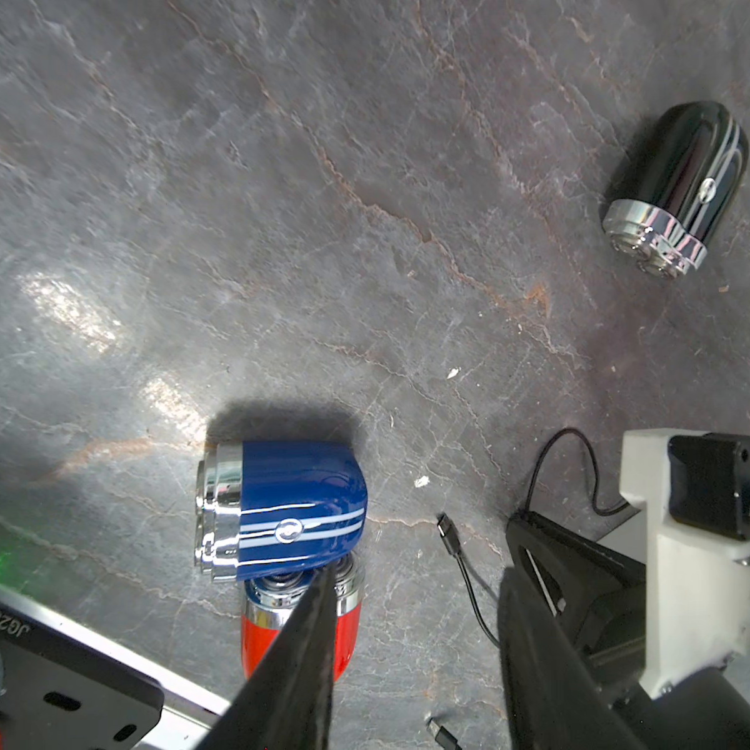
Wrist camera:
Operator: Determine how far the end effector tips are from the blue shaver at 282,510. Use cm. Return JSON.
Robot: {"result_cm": 9.1}
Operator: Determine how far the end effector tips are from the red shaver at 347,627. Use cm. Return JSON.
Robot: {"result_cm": 13.4}
